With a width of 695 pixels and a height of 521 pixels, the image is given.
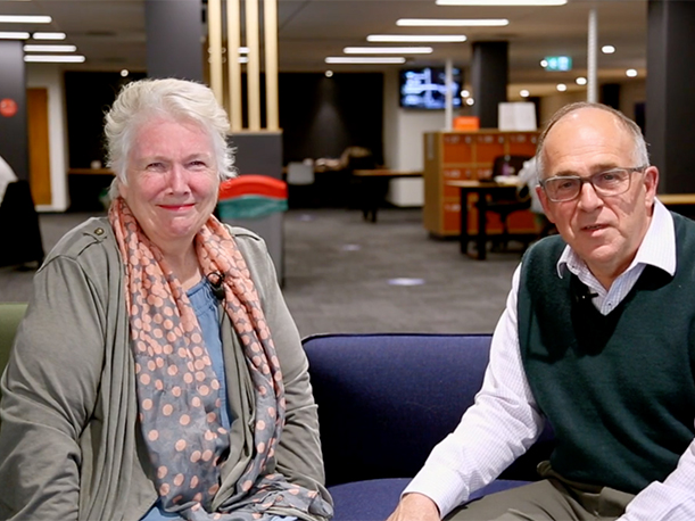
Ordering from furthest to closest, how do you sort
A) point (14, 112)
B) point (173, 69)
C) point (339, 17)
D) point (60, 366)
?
point (14, 112) > point (339, 17) > point (173, 69) > point (60, 366)

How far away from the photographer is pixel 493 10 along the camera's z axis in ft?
41.2

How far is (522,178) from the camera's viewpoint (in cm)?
1110

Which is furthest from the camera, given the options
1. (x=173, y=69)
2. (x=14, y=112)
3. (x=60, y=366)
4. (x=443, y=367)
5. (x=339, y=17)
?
(x=14, y=112)

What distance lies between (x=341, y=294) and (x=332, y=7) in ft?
14.8

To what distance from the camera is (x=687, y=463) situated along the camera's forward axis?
5.84 feet

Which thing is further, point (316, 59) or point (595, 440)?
point (316, 59)

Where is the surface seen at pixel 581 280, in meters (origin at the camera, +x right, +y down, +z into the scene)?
(0.48, 0.04, 1.99)

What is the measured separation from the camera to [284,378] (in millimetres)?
2190

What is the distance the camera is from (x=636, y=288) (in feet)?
6.28

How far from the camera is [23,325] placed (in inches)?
75.5

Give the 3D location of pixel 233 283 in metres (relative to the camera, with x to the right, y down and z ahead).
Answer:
(-0.24, 0.05, 2.10)

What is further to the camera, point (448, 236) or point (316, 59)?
point (316, 59)

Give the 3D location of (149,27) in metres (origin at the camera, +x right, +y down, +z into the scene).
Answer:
(-1.95, -2.29, 9.69)

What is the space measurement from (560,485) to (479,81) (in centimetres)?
1466

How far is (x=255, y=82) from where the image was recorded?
861 cm

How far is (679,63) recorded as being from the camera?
33.0 feet

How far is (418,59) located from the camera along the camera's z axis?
20.3 metres

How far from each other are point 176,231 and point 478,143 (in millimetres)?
12555

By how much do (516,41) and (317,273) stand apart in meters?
7.73

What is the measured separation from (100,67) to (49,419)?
2152cm

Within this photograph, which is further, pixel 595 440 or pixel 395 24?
pixel 395 24

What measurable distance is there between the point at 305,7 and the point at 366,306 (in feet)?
16.9
